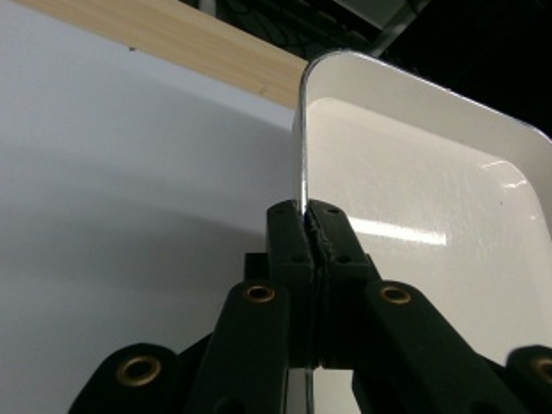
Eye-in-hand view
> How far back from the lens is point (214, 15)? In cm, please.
150.2 centimeters
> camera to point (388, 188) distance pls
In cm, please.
15.8 centimeters
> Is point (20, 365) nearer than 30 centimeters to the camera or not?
yes
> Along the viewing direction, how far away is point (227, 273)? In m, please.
0.178 meters
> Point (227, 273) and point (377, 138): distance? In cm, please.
9.0 centimeters
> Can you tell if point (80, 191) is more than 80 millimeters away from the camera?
yes
